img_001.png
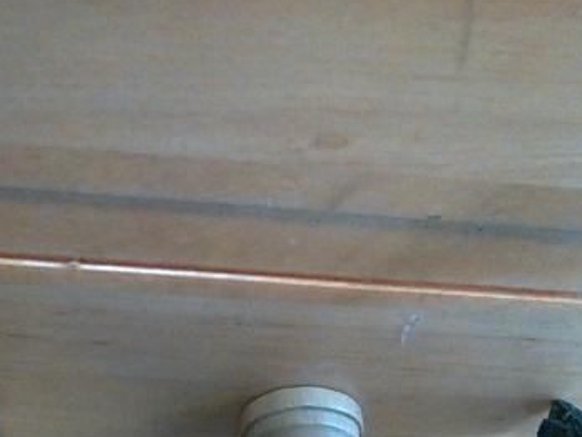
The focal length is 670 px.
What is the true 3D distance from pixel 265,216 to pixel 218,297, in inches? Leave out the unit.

0.6

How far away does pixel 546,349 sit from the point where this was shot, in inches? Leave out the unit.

3.8

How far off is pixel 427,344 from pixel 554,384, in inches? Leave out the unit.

0.9

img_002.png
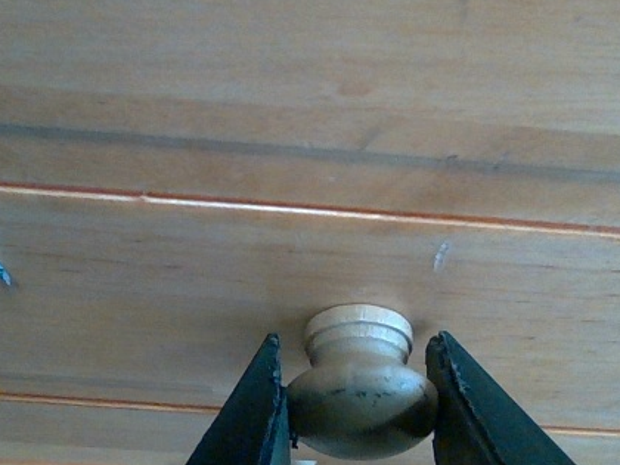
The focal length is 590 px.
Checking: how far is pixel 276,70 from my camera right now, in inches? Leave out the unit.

2.5

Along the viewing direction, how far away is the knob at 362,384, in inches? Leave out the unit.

3.4

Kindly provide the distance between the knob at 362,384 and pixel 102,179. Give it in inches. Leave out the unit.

1.8

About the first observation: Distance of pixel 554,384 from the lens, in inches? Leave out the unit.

4.0

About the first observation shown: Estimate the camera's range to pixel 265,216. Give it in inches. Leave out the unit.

2.9

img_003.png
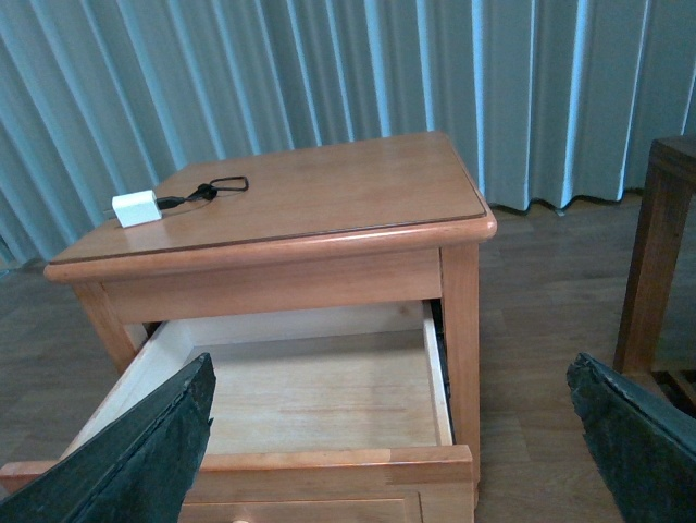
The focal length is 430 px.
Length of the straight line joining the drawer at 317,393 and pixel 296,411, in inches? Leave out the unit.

1.3

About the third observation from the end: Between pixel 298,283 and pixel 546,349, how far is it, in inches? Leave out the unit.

1.5

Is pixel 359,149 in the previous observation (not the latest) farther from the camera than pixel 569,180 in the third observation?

no

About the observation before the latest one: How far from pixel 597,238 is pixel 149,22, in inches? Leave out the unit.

2.6

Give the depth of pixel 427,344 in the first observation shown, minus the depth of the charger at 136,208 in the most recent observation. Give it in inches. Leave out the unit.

-17.0

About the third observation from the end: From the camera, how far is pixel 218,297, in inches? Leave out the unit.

3.2

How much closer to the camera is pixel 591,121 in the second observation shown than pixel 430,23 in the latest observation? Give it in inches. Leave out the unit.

48.0

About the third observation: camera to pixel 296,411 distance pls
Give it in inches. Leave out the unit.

19.5

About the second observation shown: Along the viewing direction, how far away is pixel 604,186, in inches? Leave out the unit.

3.0

